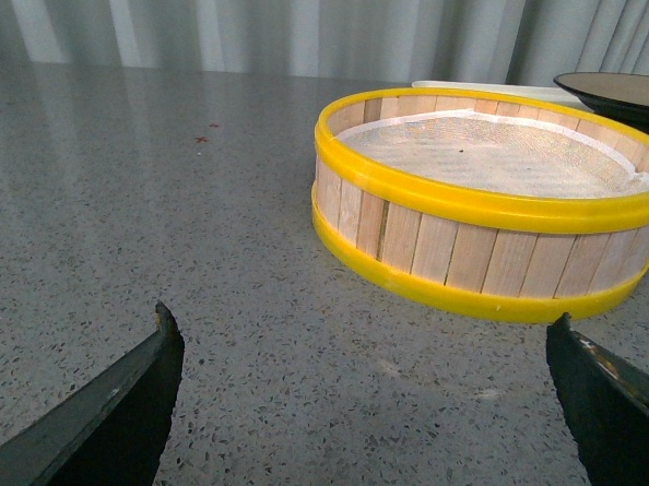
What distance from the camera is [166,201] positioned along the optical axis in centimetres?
31.4

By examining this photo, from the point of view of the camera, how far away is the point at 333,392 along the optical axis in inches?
6.89

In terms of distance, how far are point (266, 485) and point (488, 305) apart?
0.132 meters

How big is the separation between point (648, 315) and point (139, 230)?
29.7 cm

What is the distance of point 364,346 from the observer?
199 mm

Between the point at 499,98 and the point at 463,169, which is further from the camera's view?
the point at 499,98

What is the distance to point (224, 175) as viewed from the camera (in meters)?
0.360

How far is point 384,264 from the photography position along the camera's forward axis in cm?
23.0

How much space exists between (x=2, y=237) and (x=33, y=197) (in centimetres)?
5.7

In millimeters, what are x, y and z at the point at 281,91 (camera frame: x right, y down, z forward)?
(-64, -225, 648)

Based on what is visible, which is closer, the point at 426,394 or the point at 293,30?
the point at 426,394

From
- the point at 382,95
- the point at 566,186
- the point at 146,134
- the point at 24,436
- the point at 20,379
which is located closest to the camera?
the point at 24,436

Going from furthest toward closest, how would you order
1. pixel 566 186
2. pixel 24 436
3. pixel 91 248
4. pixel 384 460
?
1. pixel 566 186
2. pixel 91 248
3. pixel 384 460
4. pixel 24 436

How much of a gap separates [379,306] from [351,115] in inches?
6.61

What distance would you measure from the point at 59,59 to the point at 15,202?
558 mm

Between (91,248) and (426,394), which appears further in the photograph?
(91,248)

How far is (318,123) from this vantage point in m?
0.268

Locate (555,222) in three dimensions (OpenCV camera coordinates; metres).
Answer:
(0.100, -0.009, 0.189)

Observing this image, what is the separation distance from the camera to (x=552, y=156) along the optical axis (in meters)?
0.341

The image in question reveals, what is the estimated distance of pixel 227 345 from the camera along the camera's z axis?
19.5 cm

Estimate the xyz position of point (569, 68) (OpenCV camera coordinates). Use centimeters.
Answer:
(39.3, -28.0, 69.7)

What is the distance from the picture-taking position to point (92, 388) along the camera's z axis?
74 millimetres

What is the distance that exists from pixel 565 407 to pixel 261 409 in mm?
110
